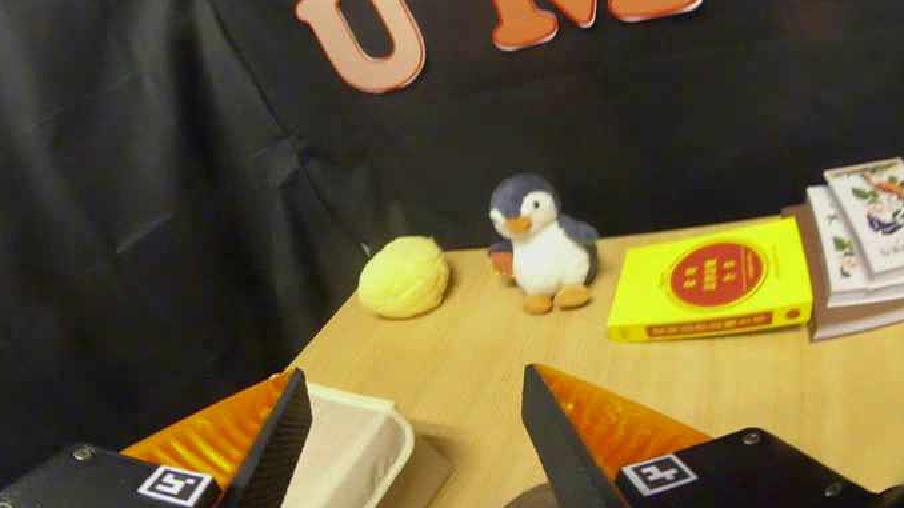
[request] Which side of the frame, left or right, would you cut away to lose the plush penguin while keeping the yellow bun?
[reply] right
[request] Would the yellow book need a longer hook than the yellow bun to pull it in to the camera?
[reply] no
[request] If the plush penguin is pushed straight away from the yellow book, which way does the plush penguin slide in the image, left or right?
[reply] left
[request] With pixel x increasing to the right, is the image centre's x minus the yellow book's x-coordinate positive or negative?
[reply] negative
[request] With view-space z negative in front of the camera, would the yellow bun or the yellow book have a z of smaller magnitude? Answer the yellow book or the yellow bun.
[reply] the yellow book
